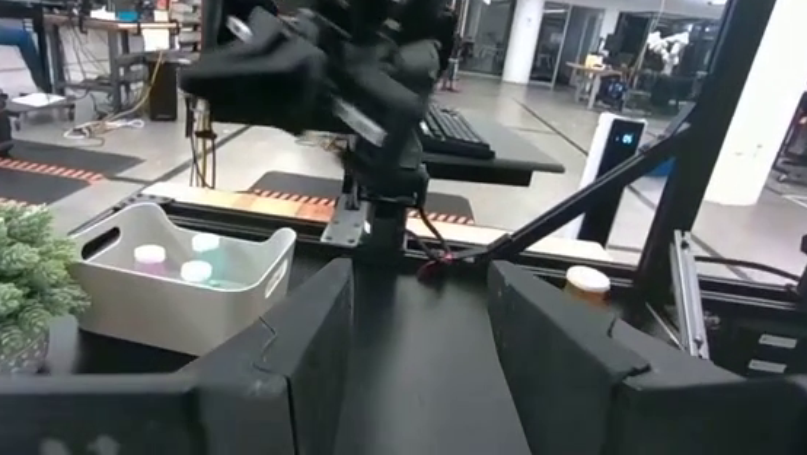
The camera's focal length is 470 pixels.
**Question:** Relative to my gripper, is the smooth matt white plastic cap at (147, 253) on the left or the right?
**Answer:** Left

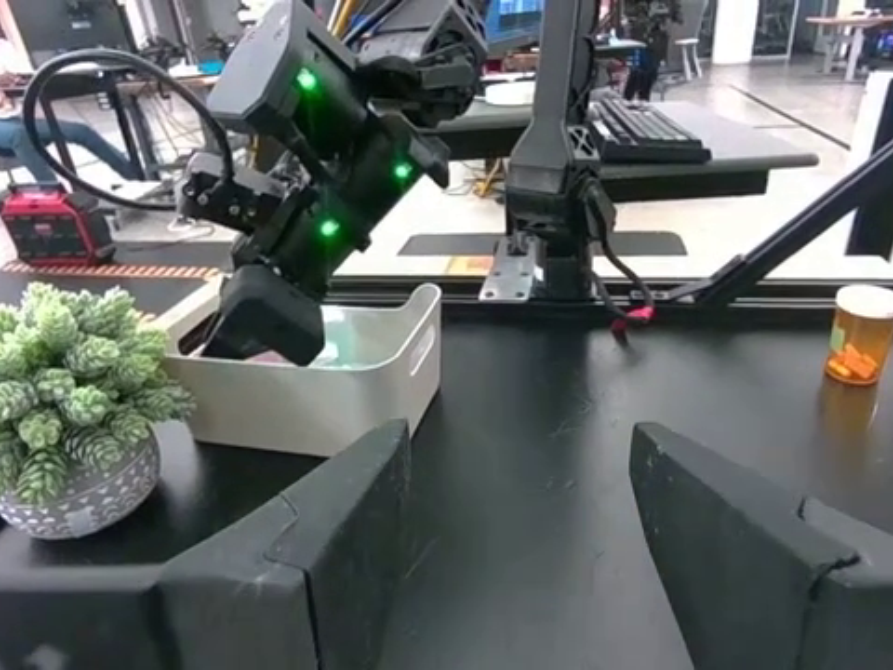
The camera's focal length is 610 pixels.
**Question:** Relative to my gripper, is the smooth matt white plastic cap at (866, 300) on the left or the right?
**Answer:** Right

